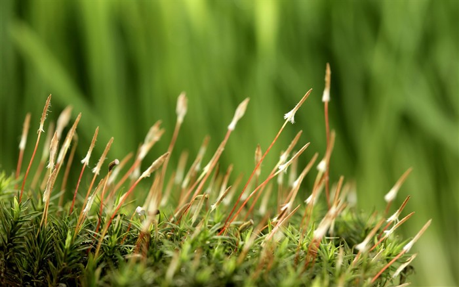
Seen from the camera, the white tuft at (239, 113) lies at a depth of 190 mm.
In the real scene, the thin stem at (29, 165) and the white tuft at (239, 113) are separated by 53 mm, point to point.
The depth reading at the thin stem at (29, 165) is 187 mm.
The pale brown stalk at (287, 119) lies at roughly 188 mm from the camera.
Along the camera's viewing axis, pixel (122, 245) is 181 mm out.
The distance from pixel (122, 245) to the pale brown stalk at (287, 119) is 51 mm.
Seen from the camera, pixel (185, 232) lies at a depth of 183 mm.
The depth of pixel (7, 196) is 213 mm.
